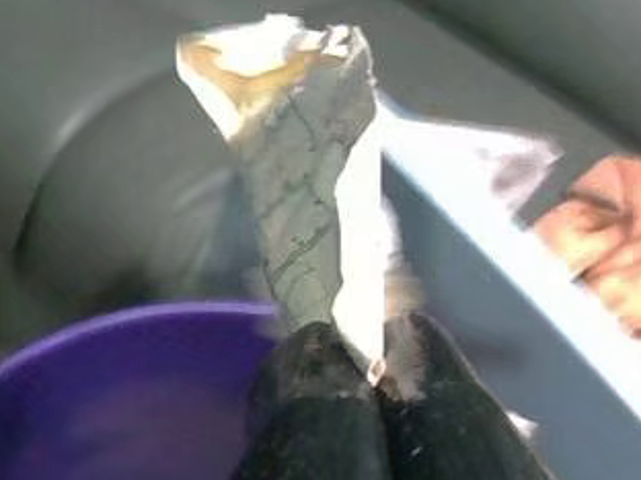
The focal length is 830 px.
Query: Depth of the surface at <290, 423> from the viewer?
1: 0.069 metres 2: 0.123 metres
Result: 1: 0.069 metres
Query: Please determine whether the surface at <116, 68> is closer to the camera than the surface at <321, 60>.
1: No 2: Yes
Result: 1: No
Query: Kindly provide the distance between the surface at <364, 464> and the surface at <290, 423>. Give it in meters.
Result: 0.008 metres
